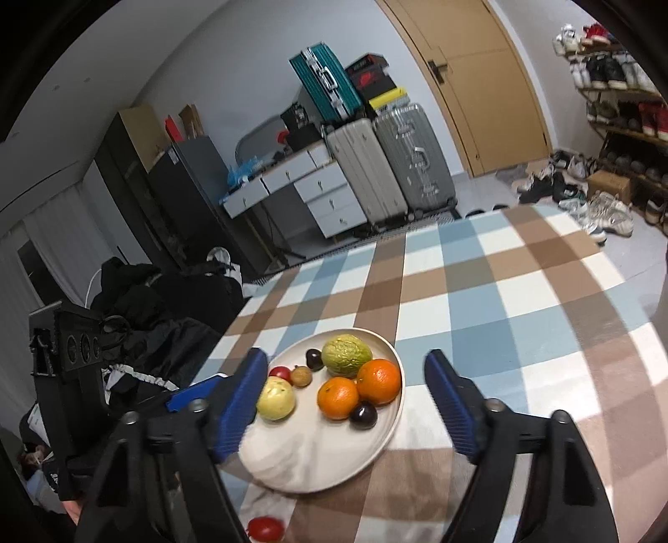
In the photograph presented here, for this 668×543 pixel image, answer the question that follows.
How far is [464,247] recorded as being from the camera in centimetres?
36.8

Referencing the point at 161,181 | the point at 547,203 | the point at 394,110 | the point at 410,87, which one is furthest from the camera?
the point at 161,181

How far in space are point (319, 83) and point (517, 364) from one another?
1769 mm

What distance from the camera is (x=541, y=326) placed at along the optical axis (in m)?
0.197

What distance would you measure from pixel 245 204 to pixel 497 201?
1.769m

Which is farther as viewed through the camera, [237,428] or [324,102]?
[324,102]

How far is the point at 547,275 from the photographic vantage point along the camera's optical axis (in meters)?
0.238

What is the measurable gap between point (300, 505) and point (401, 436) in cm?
11.3

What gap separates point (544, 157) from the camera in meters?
1.528

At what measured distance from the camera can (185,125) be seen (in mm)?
1776

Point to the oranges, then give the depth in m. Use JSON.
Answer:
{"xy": [338, 398], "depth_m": 0.216}

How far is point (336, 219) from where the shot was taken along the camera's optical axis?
5.863 feet

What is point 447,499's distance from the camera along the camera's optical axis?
5.01 inches

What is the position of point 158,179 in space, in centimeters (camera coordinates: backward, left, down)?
(-167.7, 166.9, -97.7)

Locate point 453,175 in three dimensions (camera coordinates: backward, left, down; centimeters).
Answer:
(-186.6, -90.0, -95.8)

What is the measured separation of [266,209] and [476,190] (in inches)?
70.71

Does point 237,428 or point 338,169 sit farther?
point 338,169

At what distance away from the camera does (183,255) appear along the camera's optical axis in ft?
7.427
